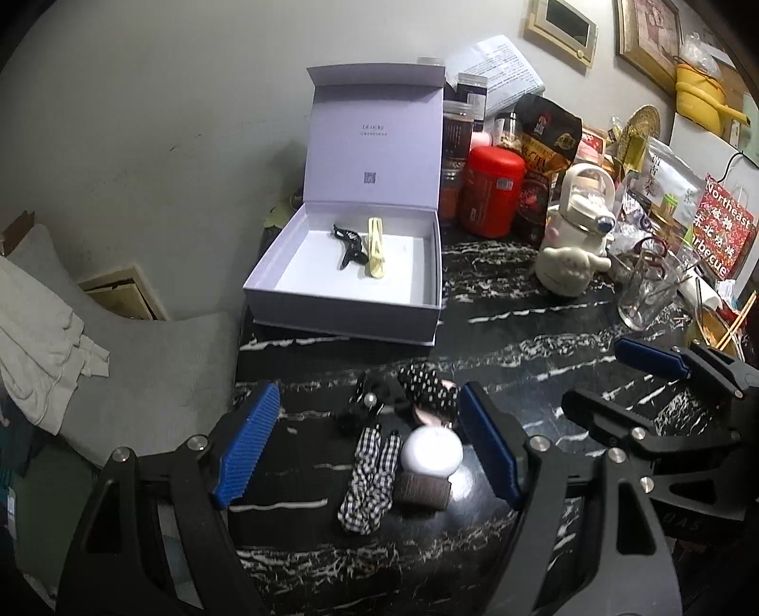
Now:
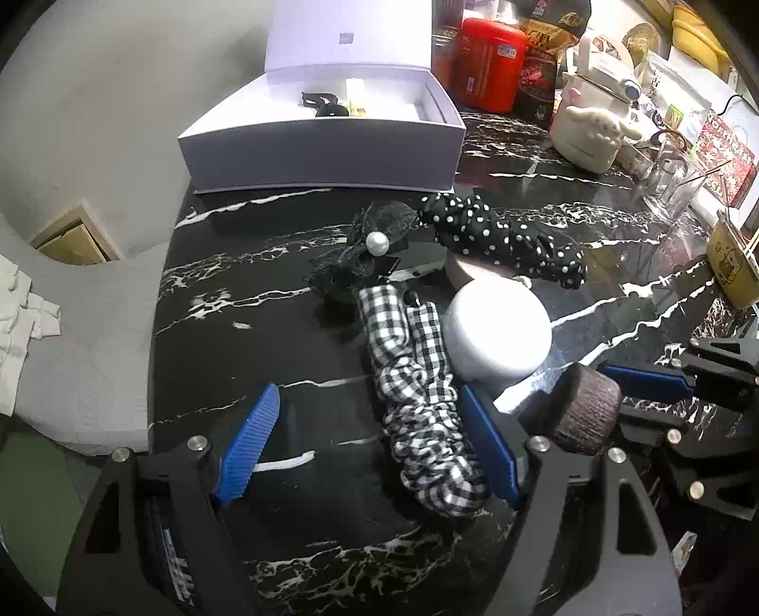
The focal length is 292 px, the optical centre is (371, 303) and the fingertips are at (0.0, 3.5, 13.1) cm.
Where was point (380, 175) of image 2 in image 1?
[382, 333]
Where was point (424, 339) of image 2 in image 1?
[386, 455]
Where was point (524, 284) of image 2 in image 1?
[449, 428]
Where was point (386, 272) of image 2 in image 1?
[376, 413]
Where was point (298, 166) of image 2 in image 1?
[327, 321]
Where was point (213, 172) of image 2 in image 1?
[269, 314]
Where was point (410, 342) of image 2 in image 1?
[375, 456]
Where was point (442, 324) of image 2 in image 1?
[398, 447]
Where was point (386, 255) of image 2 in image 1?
[375, 405]
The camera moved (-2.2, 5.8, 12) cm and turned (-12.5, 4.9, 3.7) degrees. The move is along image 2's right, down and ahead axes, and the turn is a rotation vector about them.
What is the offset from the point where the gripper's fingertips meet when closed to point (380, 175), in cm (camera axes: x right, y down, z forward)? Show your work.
Same point in image 1: (382, 333)
Lens distortion: too large to triangulate
Depth by eye ~ 20.4 cm
Right of the camera ~ 0.7 cm
Down from the camera ~ -9.6 cm
From the fingertips = (right, down, depth) - fingertips = (0.7, -9.6, 20.4) - (0.0, 3.5, 13.1) = (0.7, -13.1, 7.3) cm
If I closed now, would that point be between the fingertips? no
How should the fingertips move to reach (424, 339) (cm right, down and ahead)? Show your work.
Same point in image 1: (386, 455)
Lens distortion: large, but it mostly cancels out here
With the camera's turn undone = (386, 455) rotated by (12.5, -4.9, -3.7) degrees = (368, 381)
Shift in x = 368 - 424 = -56 px
Pixels from centre = 368 - 371 = -3 px
Depth = (focal length * move right - pixels from centre * move ahead) / shift = (292 * (-2.2) - (-3) * 12) / (-56) = (-642.4 - (-36)) / (-56) = -606.4 / (-56) = 10.8 cm
Right of the camera = (x - centre x) * depth / focal length = (424 - 371) * 10.8 / 292 = 2.0 cm
Down from the camera = (y - centre y) * depth / focal length = (339 - 303) * 10.8 / 292 = 1.3 cm
From the fingertips = (right, down, depth) - fingertips = (2.0, 1.3, 10.8) - (0.0, 3.5, 13.1) = (2.0, -2.2, -2.3) cm
If I closed now, would that point be between the fingertips? no
